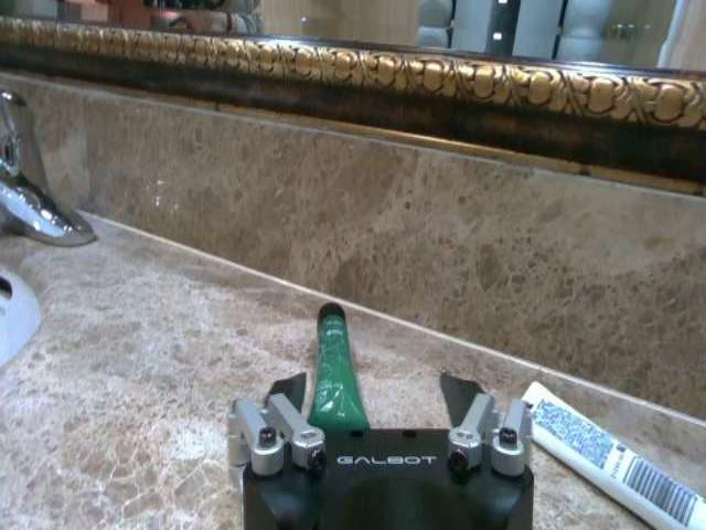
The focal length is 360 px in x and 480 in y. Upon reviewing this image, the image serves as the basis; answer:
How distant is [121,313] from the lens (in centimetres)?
29.5

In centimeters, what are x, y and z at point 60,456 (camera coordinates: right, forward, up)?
(-14.7, 17.8, -6.9)

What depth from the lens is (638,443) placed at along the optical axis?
0.242m

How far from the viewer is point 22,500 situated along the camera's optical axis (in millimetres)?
158

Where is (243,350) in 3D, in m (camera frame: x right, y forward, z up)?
(-0.086, 0.272, -0.045)

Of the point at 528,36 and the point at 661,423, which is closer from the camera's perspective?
the point at 661,423

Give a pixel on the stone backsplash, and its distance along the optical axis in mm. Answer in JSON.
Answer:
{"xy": [364, 221], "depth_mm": 338}

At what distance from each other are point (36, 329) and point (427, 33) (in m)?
1.097

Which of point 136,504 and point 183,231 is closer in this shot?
point 136,504

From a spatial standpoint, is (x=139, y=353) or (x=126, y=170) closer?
(x=139, y=353)

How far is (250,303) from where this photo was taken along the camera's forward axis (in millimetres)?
335

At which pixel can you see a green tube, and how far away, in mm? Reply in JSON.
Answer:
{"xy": [331, 369], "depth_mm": 237}

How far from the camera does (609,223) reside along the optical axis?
26.7 centimetres

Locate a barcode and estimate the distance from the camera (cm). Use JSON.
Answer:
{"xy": [659, 489], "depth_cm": 18.4}

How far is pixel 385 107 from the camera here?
0.308 m

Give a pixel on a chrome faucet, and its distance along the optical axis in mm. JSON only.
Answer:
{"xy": [28, 193], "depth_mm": 389}

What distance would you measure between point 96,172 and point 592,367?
0.577 m

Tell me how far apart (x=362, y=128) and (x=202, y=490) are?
24.6cm

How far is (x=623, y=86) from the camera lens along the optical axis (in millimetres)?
240

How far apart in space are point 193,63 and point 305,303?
21.7 cm

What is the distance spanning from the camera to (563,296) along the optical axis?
28.7 centimetres
